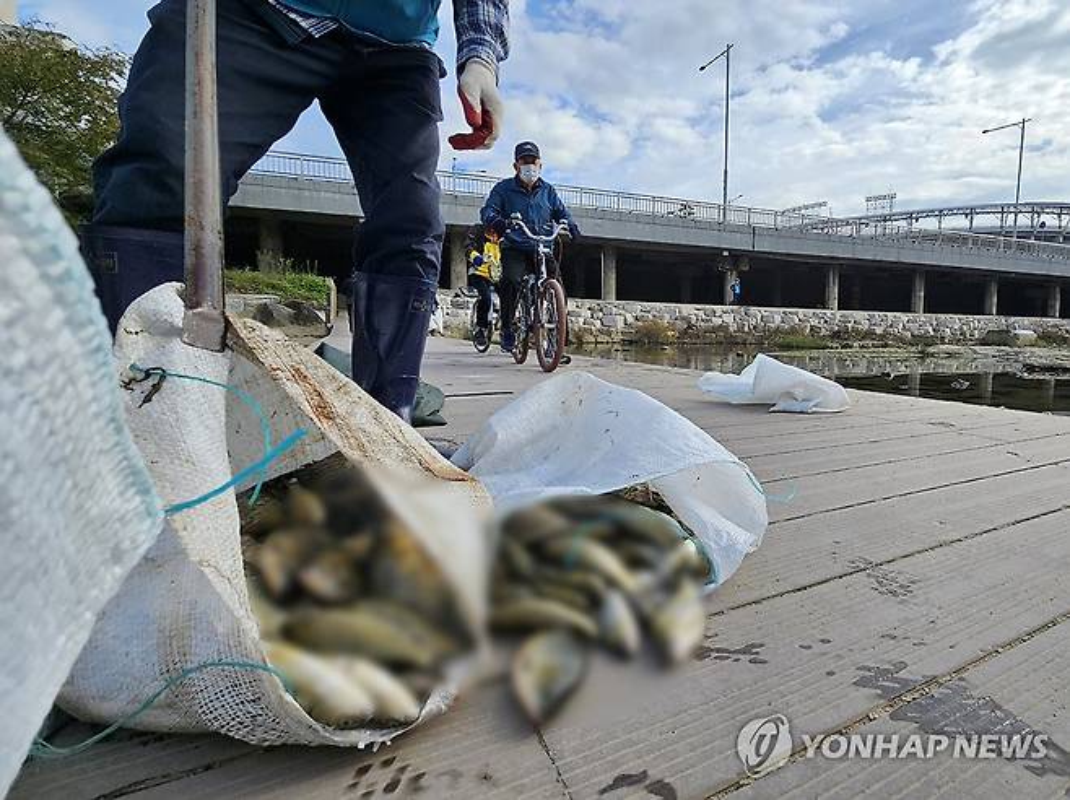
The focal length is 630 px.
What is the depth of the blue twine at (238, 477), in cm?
53.5
